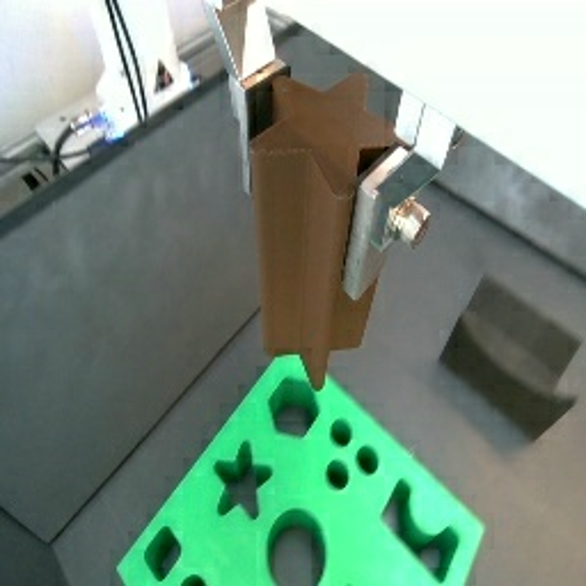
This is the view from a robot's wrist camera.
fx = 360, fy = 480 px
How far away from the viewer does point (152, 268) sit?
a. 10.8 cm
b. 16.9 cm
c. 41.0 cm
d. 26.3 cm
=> c
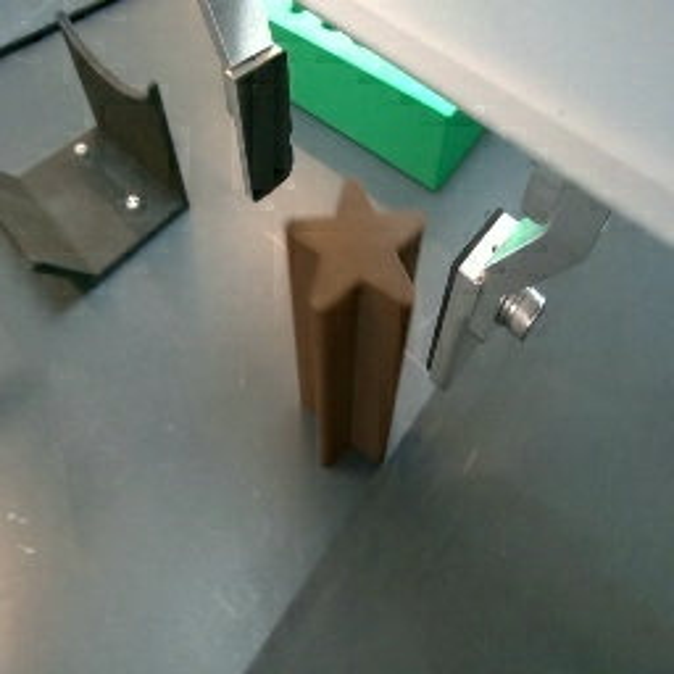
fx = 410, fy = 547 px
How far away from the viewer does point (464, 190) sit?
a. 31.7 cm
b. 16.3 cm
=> a
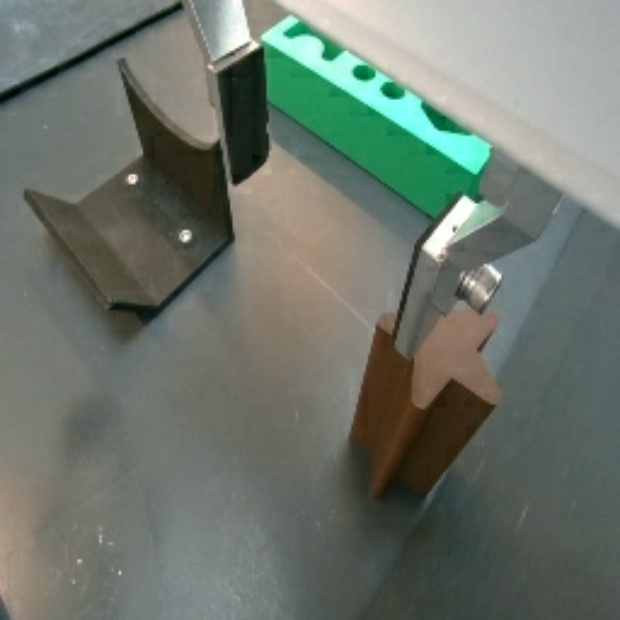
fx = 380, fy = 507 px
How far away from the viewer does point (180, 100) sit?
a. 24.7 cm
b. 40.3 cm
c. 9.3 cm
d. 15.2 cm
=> b
